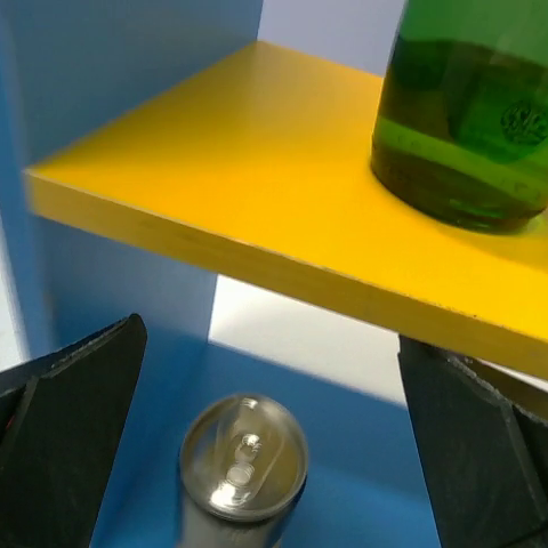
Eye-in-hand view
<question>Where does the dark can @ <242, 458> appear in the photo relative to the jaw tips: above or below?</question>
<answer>below</answer>
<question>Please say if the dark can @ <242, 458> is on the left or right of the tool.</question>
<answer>left</answer>
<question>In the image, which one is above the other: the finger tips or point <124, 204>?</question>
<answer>point <124, 204></answer>
